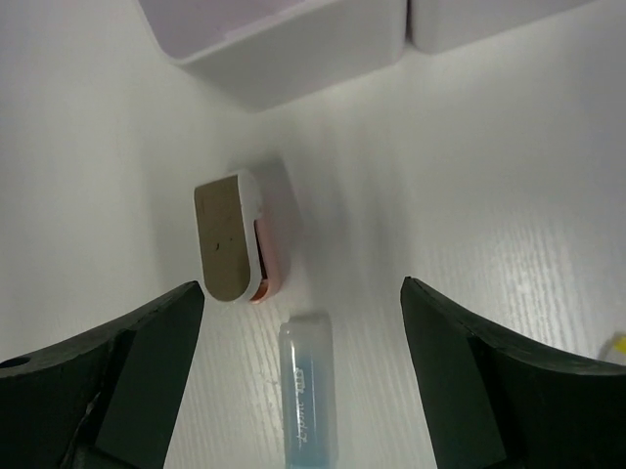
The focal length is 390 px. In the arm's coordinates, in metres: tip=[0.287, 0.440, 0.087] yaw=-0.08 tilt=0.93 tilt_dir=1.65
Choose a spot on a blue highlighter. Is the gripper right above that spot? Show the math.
Blue highlighter: at (305, 339)
Going straight down, the gripper lands at: (327, 277)
Error right in the picture ≈ -0.011 m
Error up in the picture ≈ -0.031 m
Picture right, in the arm's axes = (cos(yaw), sin(yaw)) = (cos(-0.08), sin(-0.08)) = (0.997, -0.080)
Picture up, in the arm's axes = (-sin(yaw), cos(yaw)) = (0.080, 0.997)
Move = error right · picture right + error up · picture up = -0.011 · (0.997, -0.080) + (-0.031) · (0.080, 0.997) = (-0.013, -0.030) m
Goal = tip + move = (0.287, 0.440) + (-0.013, -0.030) = (0.274, 0.410) m
Distance to move = √((-0.013)² + (-0.030)²) = 0.033 m
Lined up (within 0.02 m)? 0.033 ≥ 0.02, so no
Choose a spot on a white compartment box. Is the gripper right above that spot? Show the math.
White compartment box: at (270, 53)
Going straight down, the gripper lands at: (327, 277)
Error right in the picture ≈ -0.010 m
Error up in the picture ≈ 0.092 m
Picture right, in the arm's axes = (cos(yaw), sin(yaw)) = (cos(-0.08), sin(-0.08)) = (0.997, -0.080)
Picture up, in the arm's axes = (-sin(yaw), cos(yaw)) = (0.080, 0.997)
Move = error right · picture right + error up · picture up = -0.010 · (0.997, -0.080) + 0.092 · (0.080, 0.997) = (-0.003, 0.093) m
Goal = tip + move = (0.287, 0.440) + (-0.003, 0.093) = (0.284, 0.533) m
Distance to move = √((-0.003)² + 0.093²) = 0.093 m
Lined up (within 0.02 m)? 0.093 ≥ 0.02, so no
